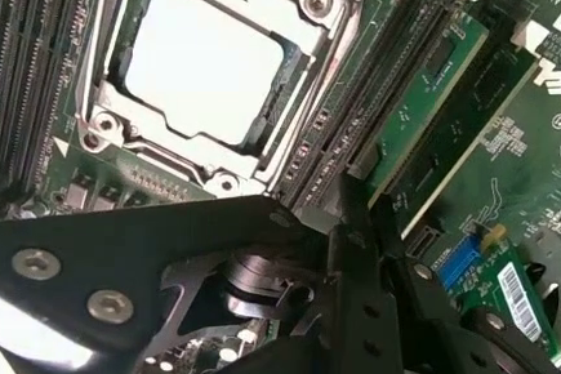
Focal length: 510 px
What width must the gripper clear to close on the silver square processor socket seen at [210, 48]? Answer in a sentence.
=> The physical width of the silver square processor socket seen at [210, 48] comes out to 44 millimeters.
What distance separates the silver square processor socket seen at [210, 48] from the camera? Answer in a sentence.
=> In this image, the depth of the silver square processor socket seen at [210, 48] is roughly 158 millimeters.
